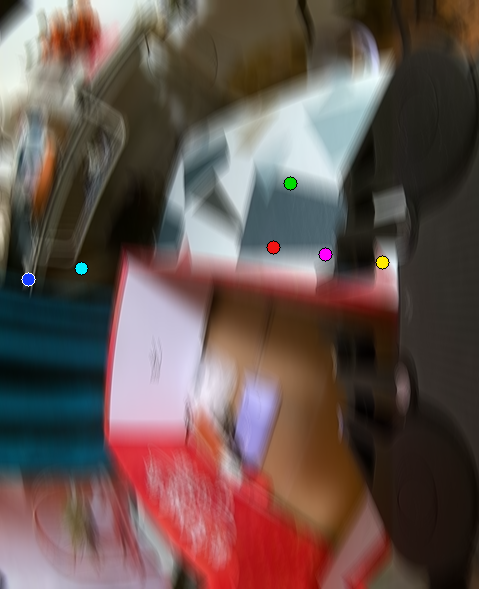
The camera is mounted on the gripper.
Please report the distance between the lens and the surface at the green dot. The distance from the camera to the surface at the green dot comes out to 29.0cm.
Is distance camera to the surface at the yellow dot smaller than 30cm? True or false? true
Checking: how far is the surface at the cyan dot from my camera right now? The surface at the cyan dot appears at a camera distance of 78.4cm.
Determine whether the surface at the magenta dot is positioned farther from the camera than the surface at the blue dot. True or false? false
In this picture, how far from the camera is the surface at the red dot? The camera is separated from the surface at the red dot by 29.5cm.
